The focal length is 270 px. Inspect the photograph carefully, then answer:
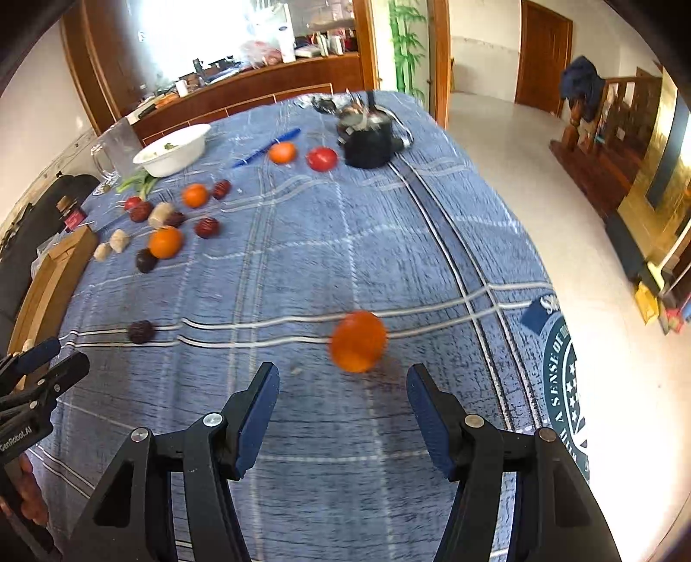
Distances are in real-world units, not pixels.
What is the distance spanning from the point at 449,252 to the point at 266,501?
7.82 inches

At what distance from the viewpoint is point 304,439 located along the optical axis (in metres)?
0.130

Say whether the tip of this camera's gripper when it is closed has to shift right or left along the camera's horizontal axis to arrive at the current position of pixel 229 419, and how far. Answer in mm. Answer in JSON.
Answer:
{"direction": "left", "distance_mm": 37}

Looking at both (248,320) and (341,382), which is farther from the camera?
(248,320)

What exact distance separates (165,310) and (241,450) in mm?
183

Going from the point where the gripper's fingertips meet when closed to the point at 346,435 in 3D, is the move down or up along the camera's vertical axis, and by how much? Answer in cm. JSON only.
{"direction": "down", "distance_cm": 3.6}

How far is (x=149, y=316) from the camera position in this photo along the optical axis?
194mm

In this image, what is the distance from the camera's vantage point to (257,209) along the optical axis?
0.828 feet

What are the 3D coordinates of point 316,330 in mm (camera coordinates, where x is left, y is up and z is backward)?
(16, -20, -166)

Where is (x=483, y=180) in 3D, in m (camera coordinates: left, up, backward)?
(-0.139, 0.115, -0.216)

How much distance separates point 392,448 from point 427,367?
4.9 cm

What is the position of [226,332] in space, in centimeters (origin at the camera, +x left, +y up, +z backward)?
(8.2, -2.5, -17.6)

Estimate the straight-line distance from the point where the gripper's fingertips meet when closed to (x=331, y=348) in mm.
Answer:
15

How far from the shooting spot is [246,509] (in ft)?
0.352

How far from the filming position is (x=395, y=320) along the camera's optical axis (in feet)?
0.531

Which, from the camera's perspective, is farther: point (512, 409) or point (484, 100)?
point (484, 100)

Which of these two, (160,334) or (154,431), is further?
(160,334)

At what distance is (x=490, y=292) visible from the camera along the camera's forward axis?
0.148 meters

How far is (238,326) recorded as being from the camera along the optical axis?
0.177 metres

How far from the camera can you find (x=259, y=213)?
0.810ft

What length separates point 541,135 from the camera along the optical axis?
194.8 centimetres

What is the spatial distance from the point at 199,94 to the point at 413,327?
110.6 cm

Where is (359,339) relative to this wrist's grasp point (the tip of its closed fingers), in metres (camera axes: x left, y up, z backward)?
(-0.008, 0.016, 0.000)

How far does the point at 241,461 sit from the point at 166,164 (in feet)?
1.475

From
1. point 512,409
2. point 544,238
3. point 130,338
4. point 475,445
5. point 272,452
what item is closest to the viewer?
point 475,445

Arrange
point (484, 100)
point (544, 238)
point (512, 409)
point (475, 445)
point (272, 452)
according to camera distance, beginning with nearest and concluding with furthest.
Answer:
point (475, 445), point (512, 409), point (272, 452), point (544, 238), point (484, 100)

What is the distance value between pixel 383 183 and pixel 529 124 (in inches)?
141.22
